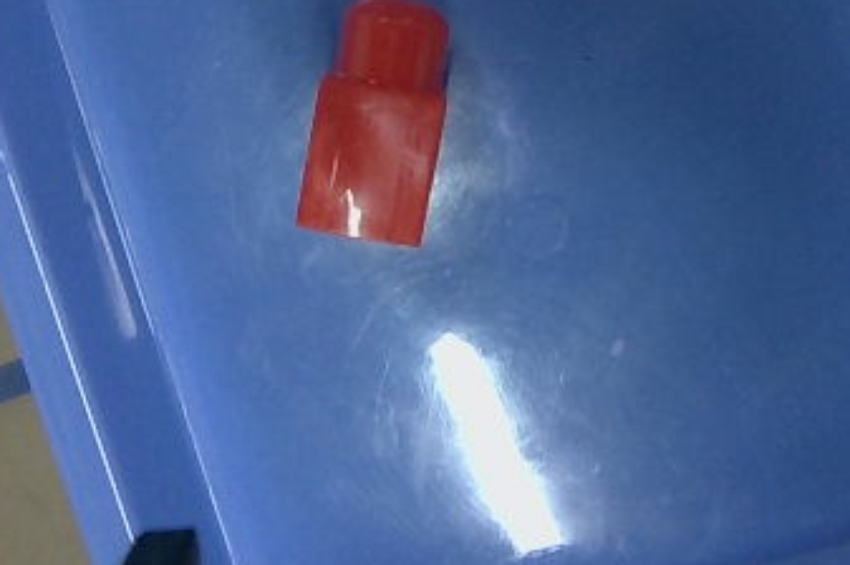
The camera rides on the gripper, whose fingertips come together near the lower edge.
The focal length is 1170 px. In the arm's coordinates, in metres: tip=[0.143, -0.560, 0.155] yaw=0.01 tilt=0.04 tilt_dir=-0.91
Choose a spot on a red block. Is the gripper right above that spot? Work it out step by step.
Red block: at (374, 129)
Where the gripper would land: (498, 259)
Offset right in the picture ~ -0.030 m
Offset up in the picture ~ 0.041 m
Picture right, in the arm's axes = (cos(yaw), sin(yaw)) = (cos(0.01), sin(0.01)) = (1.000, 0.010)
Picture up, in the arm's axes = (-sin(yaw), cos(yaw)) = (-0.010, 1.000)
Move = offset right * picture right + offset up * picture up = -0.030 * (1.000, 0.010) + 0.041 * (-0.010, 1.000) = (-0.030, 0.041) m
Goal = tip + move = (0.143, -0.560) + (-0.030, 0.041) = (0.113, -0.519) m
Distance to move = sqrt((-0.030)**2 + 0.041**2) = 0.051 m
Lined up (within 0.02 m)? 0.051 >= 0.02, so no
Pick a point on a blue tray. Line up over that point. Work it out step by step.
Blue tray: at (29, 26)
Where the gripper would land: (498, 259)
Offset right in the picture ~ -0.117 m
Offset up in the picture ~ 0.066 m
Picture right, in the arm's axes = (cos(yaw), sin(yaw)) = (cos(0.01), sin(0.01)) = (1.000, 0.010)
Picture up, in the arm's axes = (-sin(yaw), cos(yaw)) = (-0.010, 1.000)
Move = offset right * picture right + offset up * picture up = -0.117 * (1.000, 0.010) + 0.066 * (-0.010, 1.000) = (-0.118, 0.065) m
Goal = tip + move = (0.143, -0.560) + (-0.118, 0.065) = (0.025, -0.495) m
Distance to move = sqrt((-0.118)**2 + 0.065**2) = 0.135 m
Lined up before moving (within 0.02 m)? 0.135 >= 0.02, so no
